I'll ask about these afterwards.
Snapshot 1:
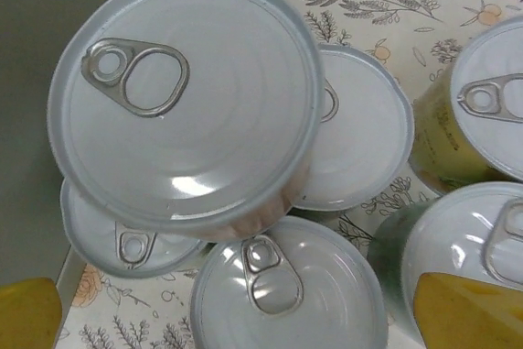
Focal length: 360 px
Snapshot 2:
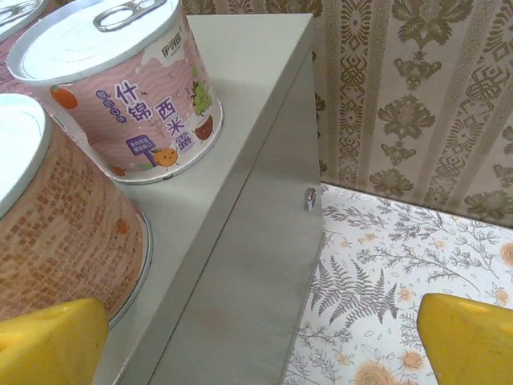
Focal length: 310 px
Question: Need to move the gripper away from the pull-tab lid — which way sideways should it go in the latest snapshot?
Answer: right

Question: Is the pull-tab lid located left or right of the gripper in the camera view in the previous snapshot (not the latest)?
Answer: left

